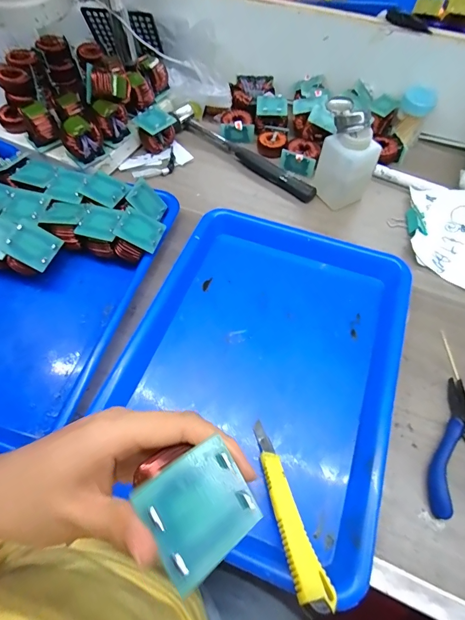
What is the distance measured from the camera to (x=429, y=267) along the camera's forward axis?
0.429 m

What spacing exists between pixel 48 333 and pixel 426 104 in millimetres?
579

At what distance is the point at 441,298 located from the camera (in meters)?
0.409

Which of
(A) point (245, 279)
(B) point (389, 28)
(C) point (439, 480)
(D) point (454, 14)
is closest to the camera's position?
(C) point (439, 480)

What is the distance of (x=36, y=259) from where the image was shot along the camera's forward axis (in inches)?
14.94

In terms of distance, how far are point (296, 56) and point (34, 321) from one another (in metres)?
0.544

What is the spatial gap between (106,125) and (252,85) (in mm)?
255

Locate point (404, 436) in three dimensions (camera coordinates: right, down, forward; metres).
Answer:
(0.160, 0.118, 0.327)

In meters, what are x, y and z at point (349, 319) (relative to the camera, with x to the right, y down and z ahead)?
(0.129, 0.010, 0.387)

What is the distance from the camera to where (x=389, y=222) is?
0.471m

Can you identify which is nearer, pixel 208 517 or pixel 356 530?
pixel 208 517

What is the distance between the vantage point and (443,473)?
305 mm

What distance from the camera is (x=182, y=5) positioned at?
0.572 m

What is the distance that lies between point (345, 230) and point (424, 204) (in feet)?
0.380

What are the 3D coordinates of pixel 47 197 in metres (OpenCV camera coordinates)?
(-0.221, -0.134, 0.418)

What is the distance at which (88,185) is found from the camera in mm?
421

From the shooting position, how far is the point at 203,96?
0.540m

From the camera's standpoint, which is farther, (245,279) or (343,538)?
(245,279)

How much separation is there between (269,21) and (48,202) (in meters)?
0.431

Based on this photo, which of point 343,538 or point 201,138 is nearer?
point 343,538

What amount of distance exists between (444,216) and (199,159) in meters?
0.353

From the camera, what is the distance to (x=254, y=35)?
549 millimetres

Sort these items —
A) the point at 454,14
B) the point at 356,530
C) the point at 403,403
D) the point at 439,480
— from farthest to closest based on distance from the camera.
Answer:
the point at 454,14, the point at 403,403, the point at 439,480, the point at 356,530
